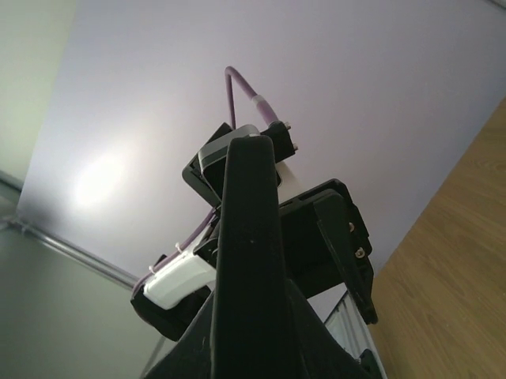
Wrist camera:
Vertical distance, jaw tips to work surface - 36.3 cm
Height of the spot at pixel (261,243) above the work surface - 37.3 cm
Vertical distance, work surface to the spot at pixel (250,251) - 37.4 cm
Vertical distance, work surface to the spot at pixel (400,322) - 0.0 cm
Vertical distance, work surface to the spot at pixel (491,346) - 0.0 cm
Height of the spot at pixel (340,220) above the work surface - 32.3 cm
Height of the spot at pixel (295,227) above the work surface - 33.9 cm
